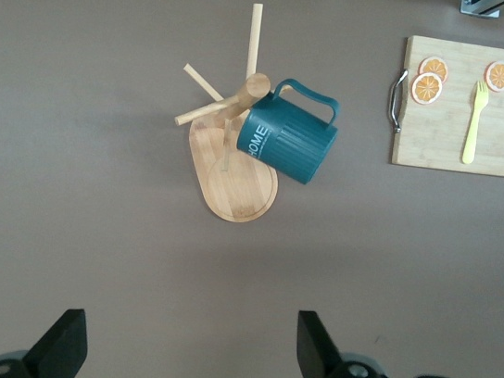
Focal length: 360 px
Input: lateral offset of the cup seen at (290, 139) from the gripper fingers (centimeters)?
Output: 9.5 to the right
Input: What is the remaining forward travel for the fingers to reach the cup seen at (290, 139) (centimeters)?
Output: 24.7
